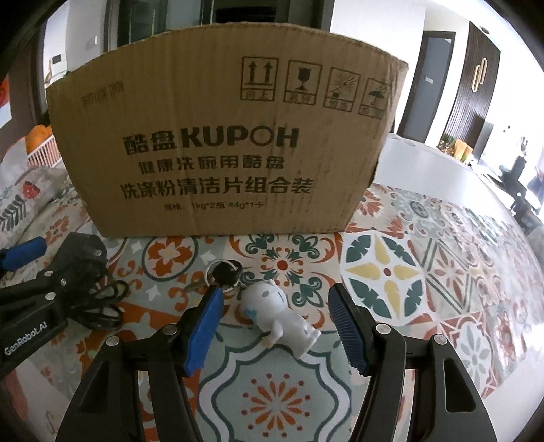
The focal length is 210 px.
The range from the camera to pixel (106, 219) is 5 inches.
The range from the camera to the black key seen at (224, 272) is 6 inches.
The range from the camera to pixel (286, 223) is 7 inches.
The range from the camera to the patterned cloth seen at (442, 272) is 6 inches.
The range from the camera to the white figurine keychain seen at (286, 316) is 4 inches.
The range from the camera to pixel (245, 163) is 5 inches.
